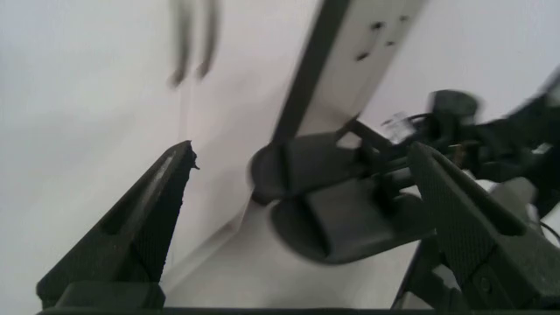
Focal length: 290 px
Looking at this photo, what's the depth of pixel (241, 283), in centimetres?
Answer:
75.3
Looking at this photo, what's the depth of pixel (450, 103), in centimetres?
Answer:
31.9
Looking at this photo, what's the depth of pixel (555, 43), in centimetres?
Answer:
89.1
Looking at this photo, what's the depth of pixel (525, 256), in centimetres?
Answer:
7.1
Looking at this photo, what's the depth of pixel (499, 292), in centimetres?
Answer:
7.4
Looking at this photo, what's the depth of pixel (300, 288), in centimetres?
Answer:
79.6
